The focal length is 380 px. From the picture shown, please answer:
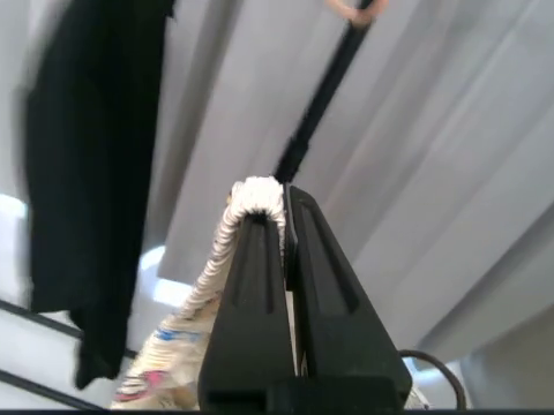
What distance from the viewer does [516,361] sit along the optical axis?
1165 millimetres

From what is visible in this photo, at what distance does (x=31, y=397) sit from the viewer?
2.365ft

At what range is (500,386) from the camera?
46.00 inches

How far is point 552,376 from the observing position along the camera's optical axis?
1.06m

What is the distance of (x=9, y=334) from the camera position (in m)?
0.78

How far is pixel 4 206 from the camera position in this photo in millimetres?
993

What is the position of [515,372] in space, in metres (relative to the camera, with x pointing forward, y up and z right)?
(1.153, -0.494, 0.707)

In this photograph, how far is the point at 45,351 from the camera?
79.3cm

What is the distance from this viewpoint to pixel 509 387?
114.3 centimetres

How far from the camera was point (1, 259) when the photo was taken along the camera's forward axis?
2.923ft
